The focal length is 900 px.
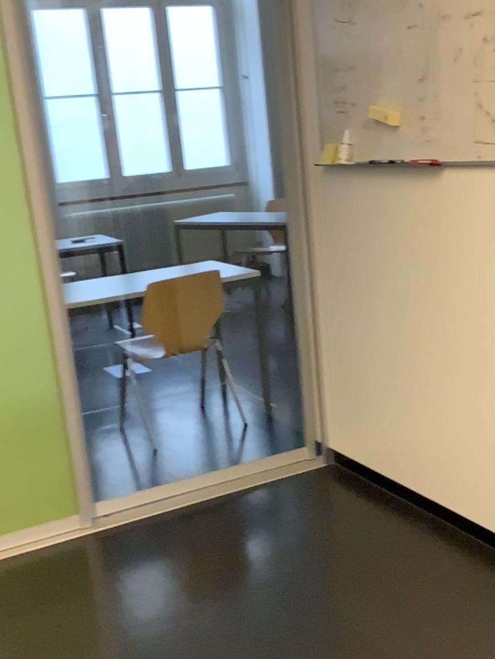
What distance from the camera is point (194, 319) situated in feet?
14.2

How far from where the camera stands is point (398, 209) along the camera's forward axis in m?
3.16

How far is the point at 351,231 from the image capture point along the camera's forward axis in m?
3.48

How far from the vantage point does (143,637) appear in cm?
270

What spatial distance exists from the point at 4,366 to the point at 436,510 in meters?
1.66

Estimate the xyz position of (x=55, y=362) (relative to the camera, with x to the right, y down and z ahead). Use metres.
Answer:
(-0.72, 0.12, 3.40)

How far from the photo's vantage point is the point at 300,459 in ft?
13.0

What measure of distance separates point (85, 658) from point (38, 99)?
1.90m

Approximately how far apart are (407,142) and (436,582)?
1445 mm

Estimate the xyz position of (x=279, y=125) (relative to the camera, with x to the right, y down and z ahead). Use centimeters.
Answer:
(13, -85, 379)

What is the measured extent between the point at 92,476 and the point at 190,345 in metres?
0.79

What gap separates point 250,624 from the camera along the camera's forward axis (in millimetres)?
2709

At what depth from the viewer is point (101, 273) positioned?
4843mm

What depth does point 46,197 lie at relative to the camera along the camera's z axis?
3.33 metres

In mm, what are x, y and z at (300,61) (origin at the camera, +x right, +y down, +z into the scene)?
(210, -1048, 3581)

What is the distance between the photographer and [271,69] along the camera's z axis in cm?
374
